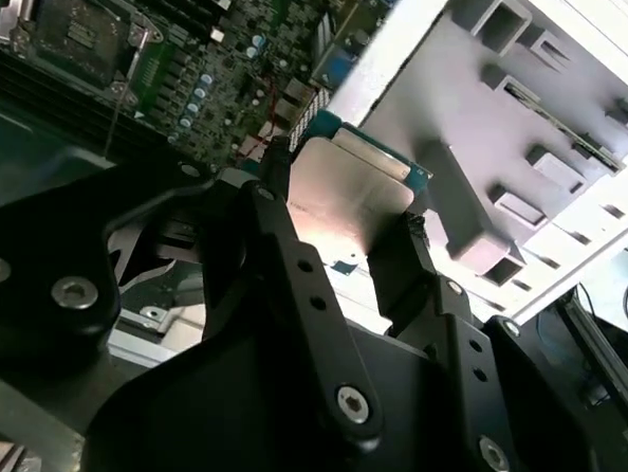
Q: What depth does the camera see the point at 481,134 at?
A: 36.4 centimetres
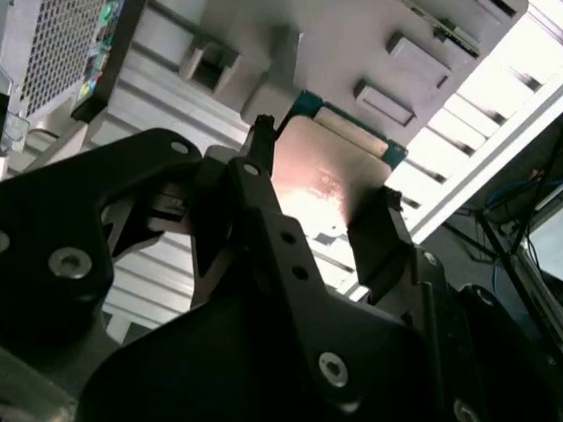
Q: What depth does the camera see the point at 255,266 at?
A: 8.1 centimetres
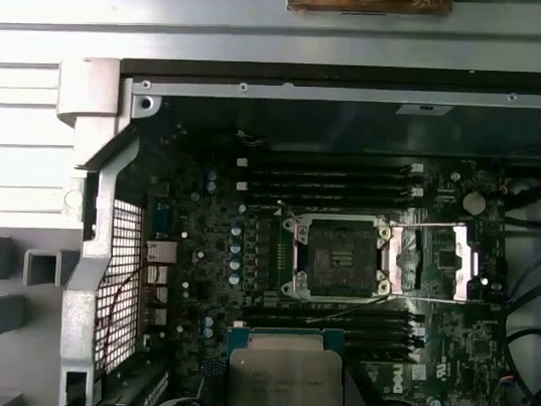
Q: What depth does the camera see the point at 368,41 at?
A: 39.2 centimetres
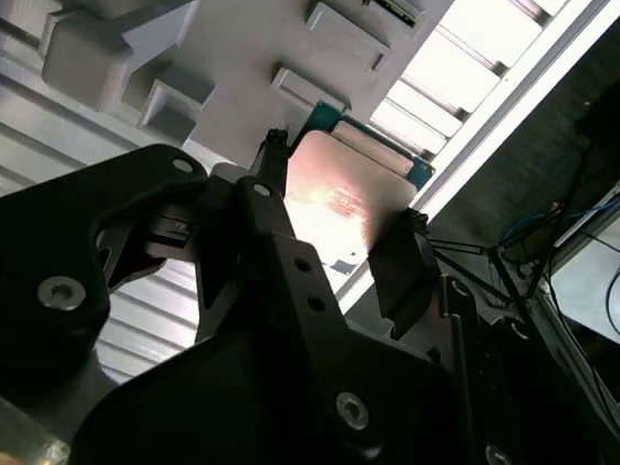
Q: What depth does the camera see the point at 239,50 at?
A: 29.9 centimetres
